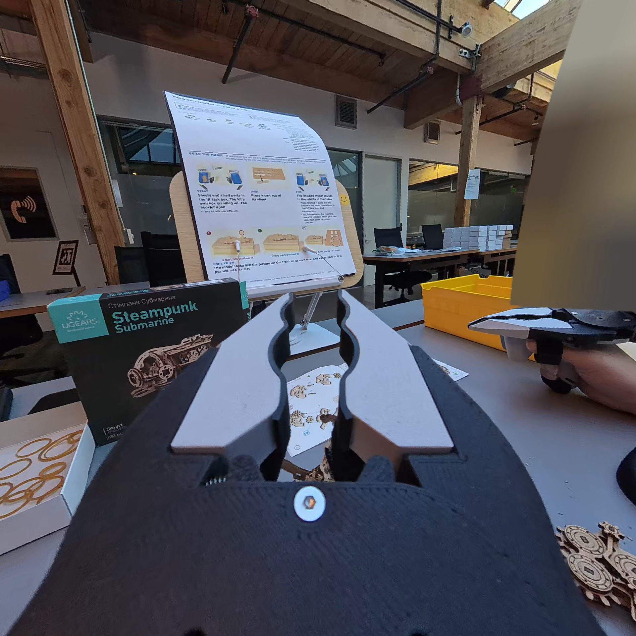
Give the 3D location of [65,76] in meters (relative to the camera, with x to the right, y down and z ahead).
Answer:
(-1.765, -1.691, 1.865)

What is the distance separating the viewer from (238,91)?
11.640 feet

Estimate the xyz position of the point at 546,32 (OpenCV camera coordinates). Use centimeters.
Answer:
(270.6, -338.5, 316.2)

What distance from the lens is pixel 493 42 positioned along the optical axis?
3622 millimetres

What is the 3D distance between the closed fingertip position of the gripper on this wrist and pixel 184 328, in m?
0.24

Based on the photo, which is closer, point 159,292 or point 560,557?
point 560,557

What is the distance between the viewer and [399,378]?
0.267 feet

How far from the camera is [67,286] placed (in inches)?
134.93

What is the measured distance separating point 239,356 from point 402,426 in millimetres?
55

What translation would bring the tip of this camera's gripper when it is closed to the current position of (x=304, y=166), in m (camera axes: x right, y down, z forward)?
(-0.025, -0.286, 0.378)

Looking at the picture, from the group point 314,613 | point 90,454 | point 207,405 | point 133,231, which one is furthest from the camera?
point 133,231

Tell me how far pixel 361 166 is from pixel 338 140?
59.1 centimetres

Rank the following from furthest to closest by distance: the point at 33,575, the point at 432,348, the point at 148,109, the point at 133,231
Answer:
the point at 133,231, the point at 148,109, the point at 432,348, the point at 33,575

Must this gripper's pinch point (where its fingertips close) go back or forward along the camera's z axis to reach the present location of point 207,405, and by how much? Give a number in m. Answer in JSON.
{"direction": "back", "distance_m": 0.079}

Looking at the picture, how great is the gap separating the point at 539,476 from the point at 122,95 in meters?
4.51

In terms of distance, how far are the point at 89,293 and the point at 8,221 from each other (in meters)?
2.92

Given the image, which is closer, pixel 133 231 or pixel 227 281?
pixel 227 281

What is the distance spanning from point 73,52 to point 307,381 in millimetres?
2959

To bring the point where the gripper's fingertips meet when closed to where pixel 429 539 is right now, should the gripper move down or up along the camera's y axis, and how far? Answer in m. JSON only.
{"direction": "down", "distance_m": 0.052}

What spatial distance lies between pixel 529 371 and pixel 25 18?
5170mm

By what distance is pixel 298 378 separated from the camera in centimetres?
42.9

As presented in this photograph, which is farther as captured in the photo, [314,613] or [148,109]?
[148,109]

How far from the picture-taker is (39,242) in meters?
3.32

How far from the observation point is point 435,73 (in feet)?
14.23

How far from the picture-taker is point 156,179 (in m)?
3.61

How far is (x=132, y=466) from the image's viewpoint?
0.198 ft

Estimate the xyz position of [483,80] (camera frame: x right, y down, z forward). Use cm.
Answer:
(235.6, -339.1, 380.7)
